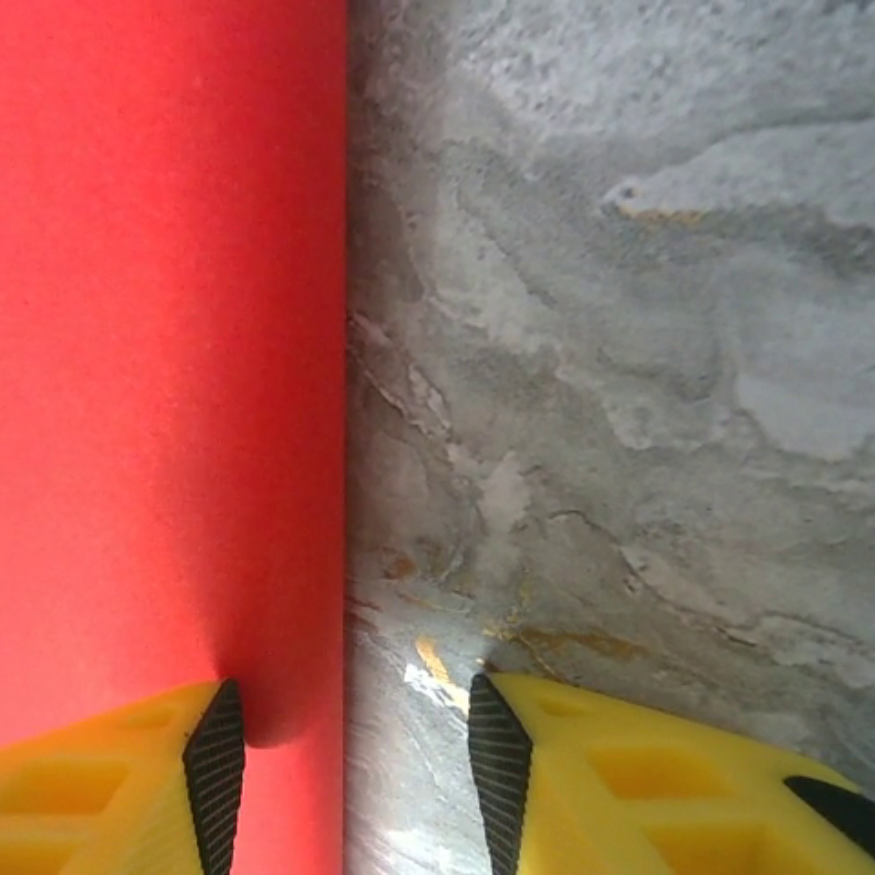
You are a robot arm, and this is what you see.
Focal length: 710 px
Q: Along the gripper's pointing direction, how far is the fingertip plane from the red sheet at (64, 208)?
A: ~0.6 centimeters
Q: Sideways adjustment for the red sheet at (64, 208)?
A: Left: 3.0 centimeters
